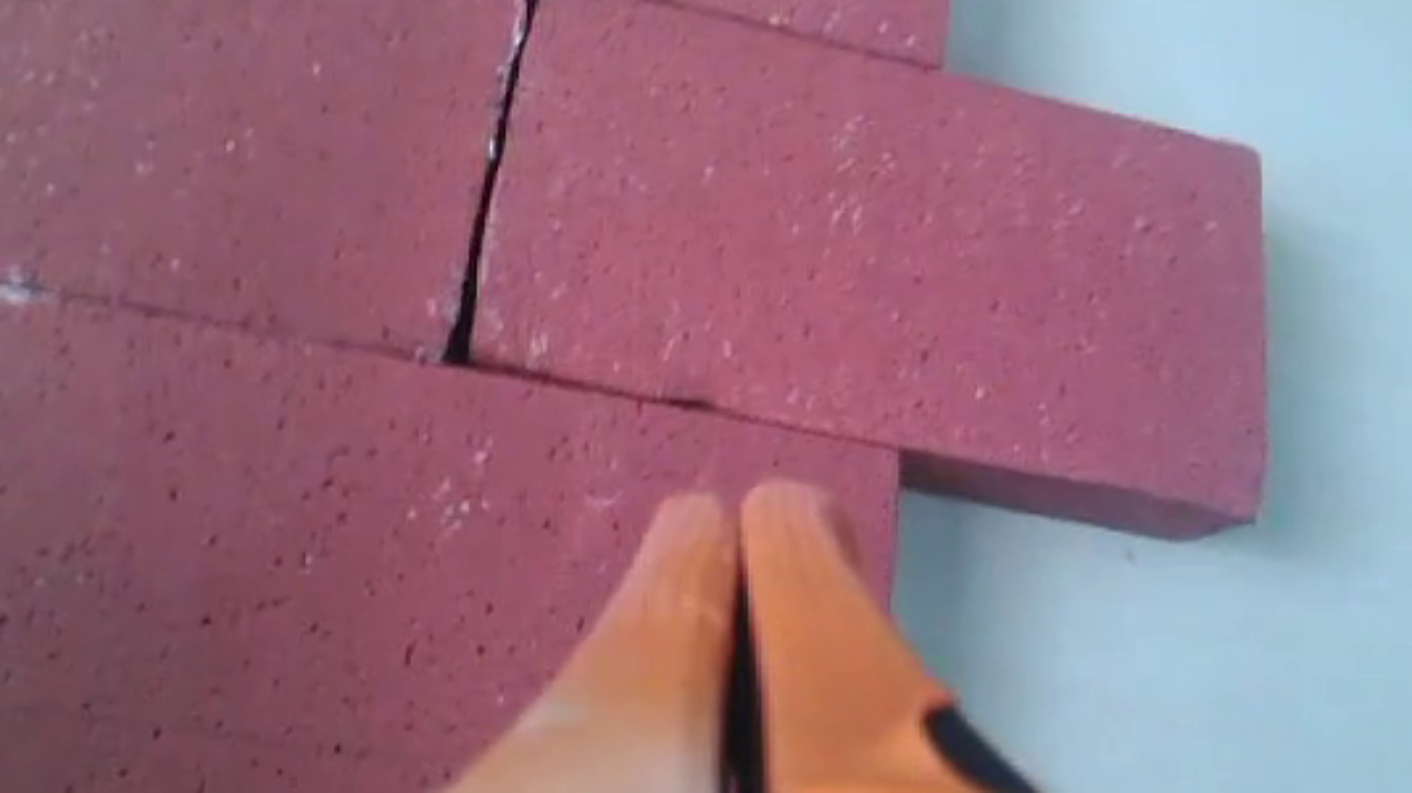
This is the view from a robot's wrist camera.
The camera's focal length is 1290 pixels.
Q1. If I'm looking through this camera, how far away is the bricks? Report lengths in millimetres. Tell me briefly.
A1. About 374 mm from the camera.

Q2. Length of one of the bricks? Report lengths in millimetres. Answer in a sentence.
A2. I make the bricks about 234 mm.

